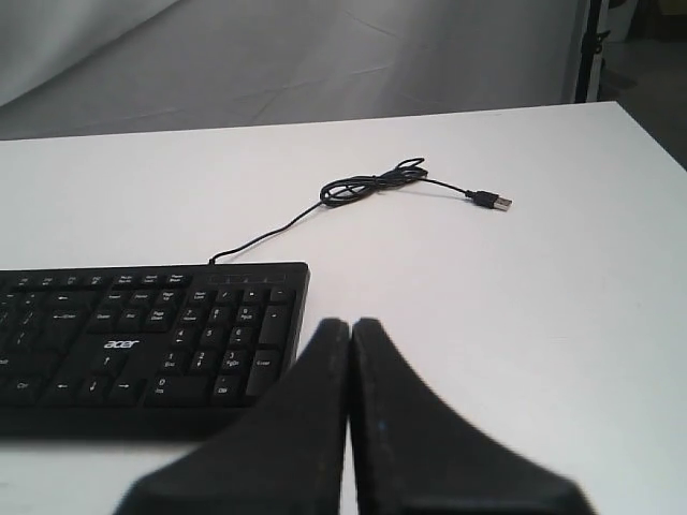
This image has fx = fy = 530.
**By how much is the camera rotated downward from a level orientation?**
around 37 degrees

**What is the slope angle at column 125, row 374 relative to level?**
around 2 degrees

